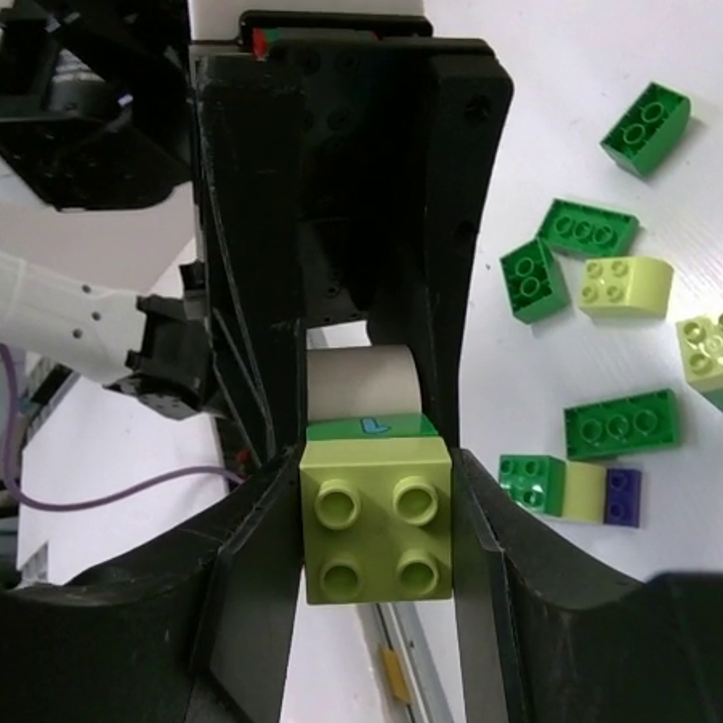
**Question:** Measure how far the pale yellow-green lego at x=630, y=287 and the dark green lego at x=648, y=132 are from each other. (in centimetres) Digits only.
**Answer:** 10.5

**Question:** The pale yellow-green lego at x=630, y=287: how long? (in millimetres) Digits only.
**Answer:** 50

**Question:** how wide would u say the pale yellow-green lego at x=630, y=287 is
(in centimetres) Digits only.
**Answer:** 3.5

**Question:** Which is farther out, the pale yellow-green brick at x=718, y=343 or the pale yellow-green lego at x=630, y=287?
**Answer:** pale yellow-green lego

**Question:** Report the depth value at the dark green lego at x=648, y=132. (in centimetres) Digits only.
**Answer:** 38.7

